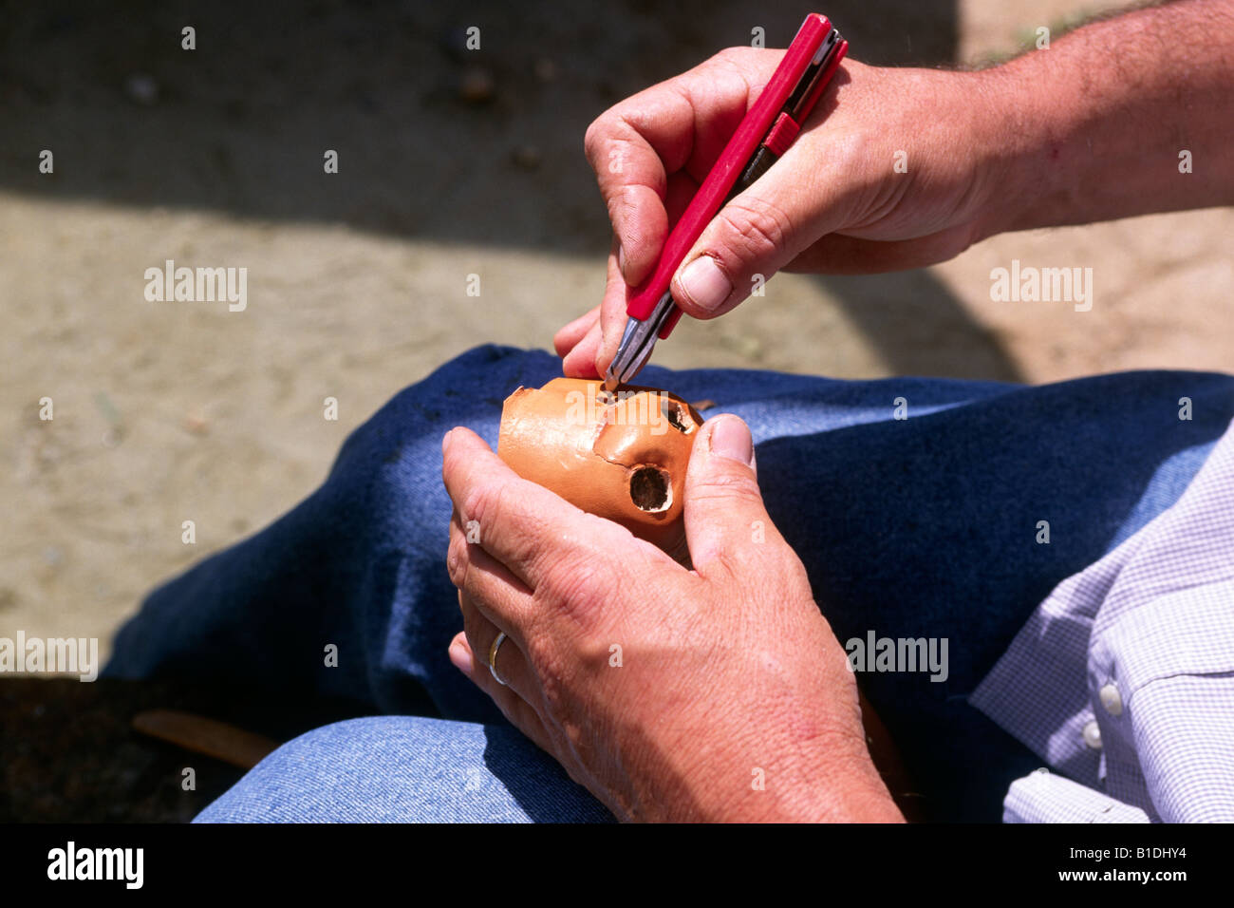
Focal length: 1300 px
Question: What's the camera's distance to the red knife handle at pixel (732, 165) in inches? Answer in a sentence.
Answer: The scene depth at the red knife handle at pixel (732, 165) is 15.9 inches.

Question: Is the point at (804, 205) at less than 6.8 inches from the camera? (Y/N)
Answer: N.

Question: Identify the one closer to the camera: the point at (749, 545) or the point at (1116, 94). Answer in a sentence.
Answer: In this photo, of the point at (749, 545) and the point at (1116, 94), the one closer to the camera is the point at (749, 545).

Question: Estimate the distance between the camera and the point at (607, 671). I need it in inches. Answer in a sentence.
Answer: Measured from the camera, the point at (607, 671) is 13.6 inches away.

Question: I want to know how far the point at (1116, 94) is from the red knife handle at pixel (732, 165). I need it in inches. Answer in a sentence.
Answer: The distance separating the point at (1116, 94) and the red knife handle at pixel (732, 165) is roughly 5.8 inches.

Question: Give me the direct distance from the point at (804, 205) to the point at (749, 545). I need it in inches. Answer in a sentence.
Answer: Between the point at (804, 205) and the point at (749, 545), the distance is 4.3 inches.

